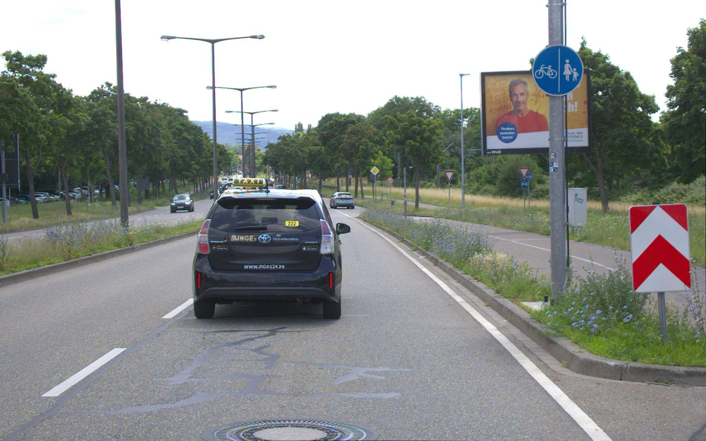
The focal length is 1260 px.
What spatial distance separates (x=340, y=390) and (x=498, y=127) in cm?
3359

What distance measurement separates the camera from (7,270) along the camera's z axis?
844 inches

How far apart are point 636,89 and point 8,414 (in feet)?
237

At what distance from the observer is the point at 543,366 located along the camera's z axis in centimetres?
1134

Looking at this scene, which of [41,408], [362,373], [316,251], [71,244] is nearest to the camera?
[41,408]

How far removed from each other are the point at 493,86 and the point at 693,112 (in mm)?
32022

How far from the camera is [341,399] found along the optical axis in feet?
30.8

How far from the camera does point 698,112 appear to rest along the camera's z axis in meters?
70.7

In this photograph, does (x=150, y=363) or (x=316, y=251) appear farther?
(x=316, y=251)

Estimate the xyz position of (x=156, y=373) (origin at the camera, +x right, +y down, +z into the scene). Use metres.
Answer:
(-1.65, 1.33, 10.65)

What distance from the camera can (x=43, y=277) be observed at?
22.4 m

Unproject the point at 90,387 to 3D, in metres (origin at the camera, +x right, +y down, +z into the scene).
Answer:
(-2.06, 1.35, 10.00)

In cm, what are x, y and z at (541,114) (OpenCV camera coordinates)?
(650, -343, 4286)

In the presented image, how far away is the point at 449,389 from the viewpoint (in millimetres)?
9986

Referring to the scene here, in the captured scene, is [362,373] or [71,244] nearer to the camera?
[362,373]

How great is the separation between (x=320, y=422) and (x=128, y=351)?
4.13m

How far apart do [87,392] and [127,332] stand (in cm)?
429

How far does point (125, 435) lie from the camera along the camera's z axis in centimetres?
797

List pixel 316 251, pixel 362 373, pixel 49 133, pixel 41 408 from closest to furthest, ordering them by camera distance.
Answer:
pixel 41 408 → pixel 362 373 → pixel 316 251 → pixel 49 133

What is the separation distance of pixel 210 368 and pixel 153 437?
10.0 feet

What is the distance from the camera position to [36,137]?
234ft

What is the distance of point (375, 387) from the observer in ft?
33.0

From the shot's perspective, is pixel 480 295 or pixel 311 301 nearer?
pixel 311 301
